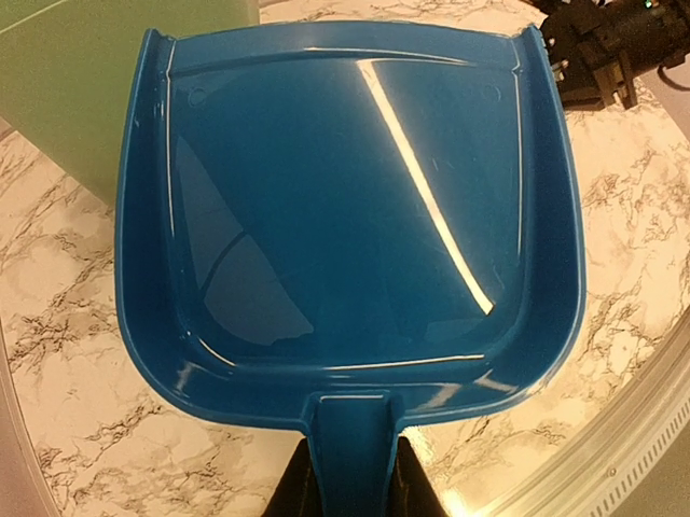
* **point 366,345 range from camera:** 0.095 meters
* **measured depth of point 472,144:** 0.096 meters
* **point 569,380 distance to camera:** 0.317 meters
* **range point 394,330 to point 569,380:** 0.325 meters
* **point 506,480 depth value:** 0.285 meters
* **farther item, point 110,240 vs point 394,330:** point 110,240
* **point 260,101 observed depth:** 0.094 meters
